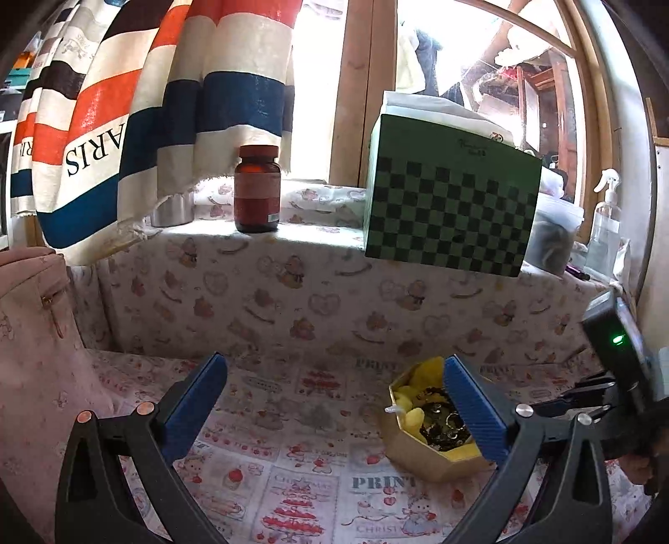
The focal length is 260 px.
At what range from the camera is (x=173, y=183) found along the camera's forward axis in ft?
0.636

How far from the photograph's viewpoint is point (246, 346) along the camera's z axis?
31.6 centimetres

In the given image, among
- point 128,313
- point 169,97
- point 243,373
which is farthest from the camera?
point 128,313

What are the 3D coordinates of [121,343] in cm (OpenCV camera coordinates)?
(-35.1, 10.6, 30.9)

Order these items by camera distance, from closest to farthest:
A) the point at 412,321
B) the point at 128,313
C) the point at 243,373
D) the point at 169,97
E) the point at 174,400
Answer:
the point at 174,400, the point at 169,97, the point at 243,373, the point at 412,321, the point at 128,313

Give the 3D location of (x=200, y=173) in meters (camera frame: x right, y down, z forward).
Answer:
(-0.135, -0.109, 0.221)

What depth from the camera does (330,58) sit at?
0.324 meters

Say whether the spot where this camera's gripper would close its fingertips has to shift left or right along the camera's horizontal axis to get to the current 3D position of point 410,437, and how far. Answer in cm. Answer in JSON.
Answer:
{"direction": "right", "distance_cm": 5.7}

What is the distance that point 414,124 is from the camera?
182 mm

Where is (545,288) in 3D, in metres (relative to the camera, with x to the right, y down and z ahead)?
(0.279, 0.011, 0.252)

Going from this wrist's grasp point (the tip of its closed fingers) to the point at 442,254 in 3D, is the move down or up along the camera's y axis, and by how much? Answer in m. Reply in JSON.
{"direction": "up", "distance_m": 0.059}

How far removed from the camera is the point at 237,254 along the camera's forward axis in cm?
27.0

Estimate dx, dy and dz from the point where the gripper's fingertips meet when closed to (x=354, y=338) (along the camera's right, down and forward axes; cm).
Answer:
(2.5, 3.5, 16.7)

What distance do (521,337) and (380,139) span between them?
0.309 metres

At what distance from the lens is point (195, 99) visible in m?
0.174

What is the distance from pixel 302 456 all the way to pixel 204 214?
355 mm

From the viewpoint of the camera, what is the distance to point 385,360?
12.12 inches

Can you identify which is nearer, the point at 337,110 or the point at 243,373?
the point at 243,373

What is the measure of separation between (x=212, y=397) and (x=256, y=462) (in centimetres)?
12.8

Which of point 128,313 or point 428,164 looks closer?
point 428,164

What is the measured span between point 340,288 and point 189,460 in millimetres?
225

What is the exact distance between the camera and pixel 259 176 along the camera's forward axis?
0.262m

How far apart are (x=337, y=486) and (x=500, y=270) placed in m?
0.252

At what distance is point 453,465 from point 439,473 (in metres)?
0.017

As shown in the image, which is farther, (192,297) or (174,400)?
(192,297)

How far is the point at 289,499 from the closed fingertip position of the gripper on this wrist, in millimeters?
127

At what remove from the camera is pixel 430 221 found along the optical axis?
0.709ft
